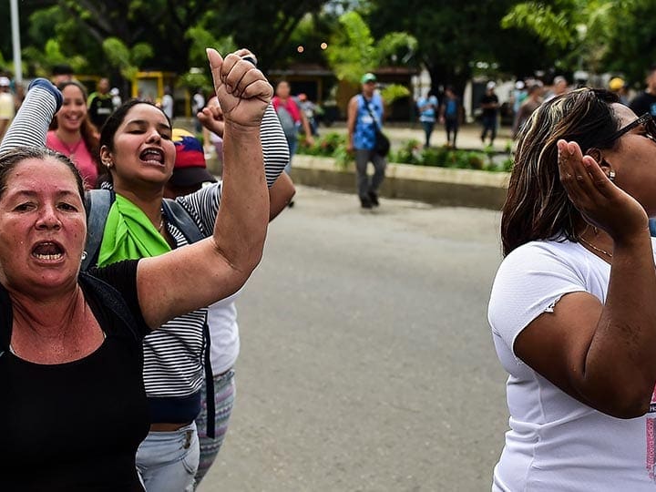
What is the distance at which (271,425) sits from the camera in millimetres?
5331

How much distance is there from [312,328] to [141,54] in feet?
103

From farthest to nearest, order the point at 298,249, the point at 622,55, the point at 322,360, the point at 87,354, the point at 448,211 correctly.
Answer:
the point at 622,55
the point at 448,211
the point at 298,249
the point at 322,360
the point at 87,354

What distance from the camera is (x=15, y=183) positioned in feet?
7.11

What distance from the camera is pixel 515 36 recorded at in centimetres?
4269

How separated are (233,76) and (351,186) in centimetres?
1422

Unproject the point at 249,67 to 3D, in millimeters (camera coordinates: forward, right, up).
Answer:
(2218, -159, 359)

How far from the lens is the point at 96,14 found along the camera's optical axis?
39.3 meters

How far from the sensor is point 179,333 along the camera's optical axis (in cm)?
292

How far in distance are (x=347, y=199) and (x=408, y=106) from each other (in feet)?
112

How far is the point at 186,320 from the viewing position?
2934 mm

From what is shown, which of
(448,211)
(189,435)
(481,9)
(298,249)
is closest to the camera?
(189,435)

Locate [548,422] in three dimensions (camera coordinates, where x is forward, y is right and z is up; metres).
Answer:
(2.27, 0.44, -0.35)

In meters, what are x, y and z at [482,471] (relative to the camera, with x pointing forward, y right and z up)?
(4.73, 0.64, -0.95)

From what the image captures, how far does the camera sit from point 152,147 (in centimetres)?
328

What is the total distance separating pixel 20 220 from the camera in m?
2.13

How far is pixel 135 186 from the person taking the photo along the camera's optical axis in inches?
128

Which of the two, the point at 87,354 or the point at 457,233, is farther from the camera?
the point at 457,233

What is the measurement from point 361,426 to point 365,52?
18.6 meters

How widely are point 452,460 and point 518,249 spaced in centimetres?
269

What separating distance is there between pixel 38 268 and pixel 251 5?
125 feet

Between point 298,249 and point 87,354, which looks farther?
point 298,249

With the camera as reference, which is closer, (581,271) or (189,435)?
(581,271)
